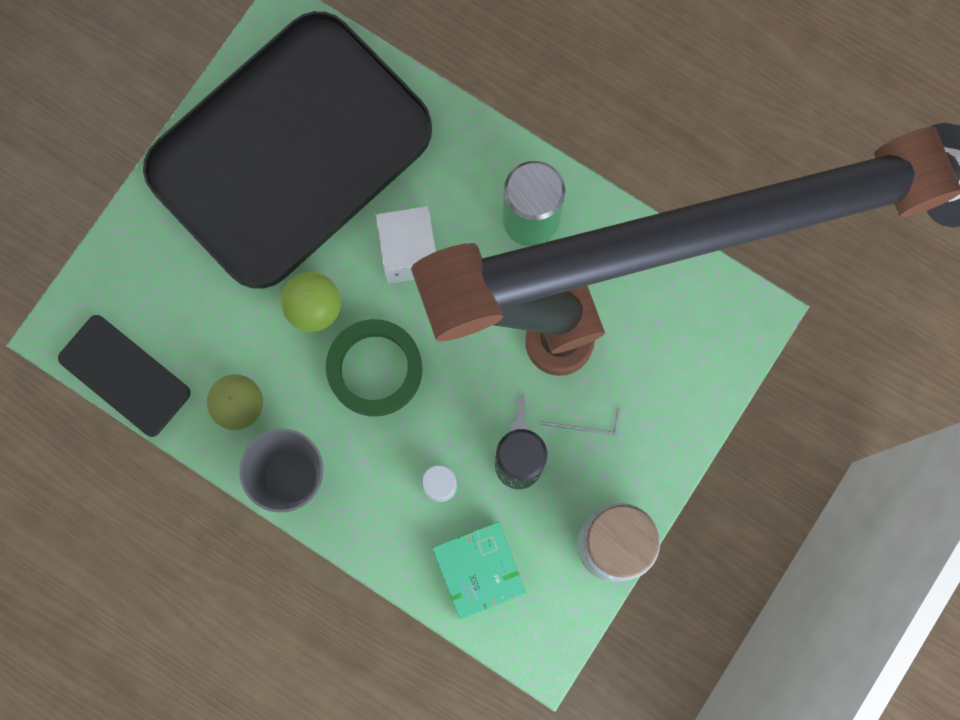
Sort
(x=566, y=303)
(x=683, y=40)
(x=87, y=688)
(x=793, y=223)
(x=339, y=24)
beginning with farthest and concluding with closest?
1. (x=683, y=40)
2. (x=87, y=688)
3. (x=339, y=24)
4. (x=566, y=303)
5. (x=793, y=223)

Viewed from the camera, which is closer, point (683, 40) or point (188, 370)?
point (188, 370)

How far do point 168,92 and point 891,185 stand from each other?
54.92 inches

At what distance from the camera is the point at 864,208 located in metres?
1.279

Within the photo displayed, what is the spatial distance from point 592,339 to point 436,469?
0.232 m

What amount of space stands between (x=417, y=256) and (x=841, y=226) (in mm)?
968

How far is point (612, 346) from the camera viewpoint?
1.623 meters

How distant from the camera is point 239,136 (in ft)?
5.451

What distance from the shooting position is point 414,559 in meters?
1.583

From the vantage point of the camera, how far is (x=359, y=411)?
158.7 cm

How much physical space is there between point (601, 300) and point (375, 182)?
294 mm

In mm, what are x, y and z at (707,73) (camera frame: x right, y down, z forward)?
(371, -467, 2330)

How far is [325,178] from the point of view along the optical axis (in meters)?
1.653

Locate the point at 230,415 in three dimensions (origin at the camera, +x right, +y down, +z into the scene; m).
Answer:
(-0.272, 0.061, 1.557)

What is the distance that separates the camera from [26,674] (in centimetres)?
217.2

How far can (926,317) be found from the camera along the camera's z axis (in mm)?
2262

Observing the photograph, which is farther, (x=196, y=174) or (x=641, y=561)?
(x=196, y=174)

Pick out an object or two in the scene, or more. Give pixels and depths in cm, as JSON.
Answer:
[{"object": "can", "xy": [520, 458], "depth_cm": 146.7}, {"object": "phone", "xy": [124, 375], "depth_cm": 161.0}]
